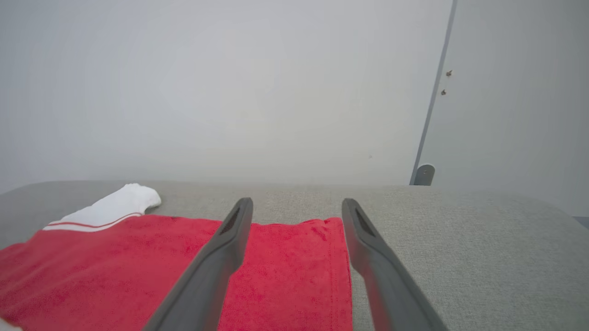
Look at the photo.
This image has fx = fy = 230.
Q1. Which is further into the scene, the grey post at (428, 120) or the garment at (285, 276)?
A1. the grey post

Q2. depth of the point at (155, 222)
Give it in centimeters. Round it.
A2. 29 cm

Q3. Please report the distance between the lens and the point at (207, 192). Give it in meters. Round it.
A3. 0.38 m

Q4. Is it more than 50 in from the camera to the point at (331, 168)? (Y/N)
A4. N

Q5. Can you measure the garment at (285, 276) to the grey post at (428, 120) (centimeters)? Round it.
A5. 43 cm

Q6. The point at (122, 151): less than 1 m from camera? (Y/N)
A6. Y

